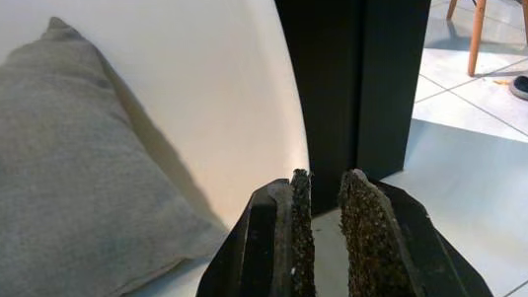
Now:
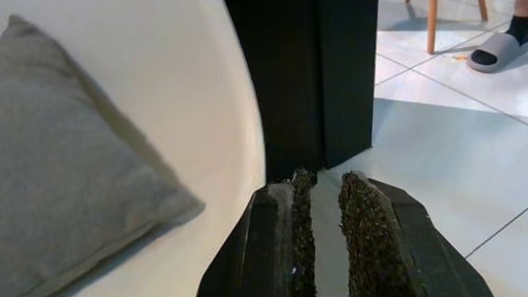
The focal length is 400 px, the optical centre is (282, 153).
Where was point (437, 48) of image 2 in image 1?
[478, 71]
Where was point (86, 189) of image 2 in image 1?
[115, 222]
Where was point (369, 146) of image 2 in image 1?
[401, 169]
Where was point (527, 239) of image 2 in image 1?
out of view
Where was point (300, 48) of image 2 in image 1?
[341, 65]
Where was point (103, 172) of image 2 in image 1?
[134, 202]
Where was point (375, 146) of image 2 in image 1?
[407, 170]
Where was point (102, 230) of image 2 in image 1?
[127, 267]
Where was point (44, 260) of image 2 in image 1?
out of view
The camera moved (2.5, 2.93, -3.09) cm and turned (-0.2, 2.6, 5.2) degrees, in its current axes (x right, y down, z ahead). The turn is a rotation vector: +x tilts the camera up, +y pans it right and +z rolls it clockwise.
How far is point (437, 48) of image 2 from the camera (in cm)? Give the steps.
Match in image 1: (478, 71)
Lens distortion: small
Corrected for the turn = (478, 71) rotated by (0.2, -2.6, -5.2) degrees = (448, 55)
Parallax in x = 448 - 437 = 11 px
Pixels from centre = 448 - 282 = 166 px
Depth = (focal length * move right - pixels from centre * move ahead) / parallax = (400 * 2.5 - 166 * (-3.09)) / 11 = (1000 - (-512.94)) / 11 = 1512.94 / 11 = 137.5 cm
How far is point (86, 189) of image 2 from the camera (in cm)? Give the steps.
Match in image 1: (115, 222)
Lens distortion: small
Corrected for the turn = (115, 222) rotated by (0.2, -2.6, -5.2) degrees = (100, 238)
Parallax in y = 238 - 189 = 49 px
Pixels from centre = 238 - 153 = 85 px
Depth = (focal length * move down - pixels from centre * move ahead) / parallax = (400 * 2.93 - 85 * (-3.09)) / 49 = (1172 - (-262.65)) / 49 = 1434.65 / 49 = 29.3 cm
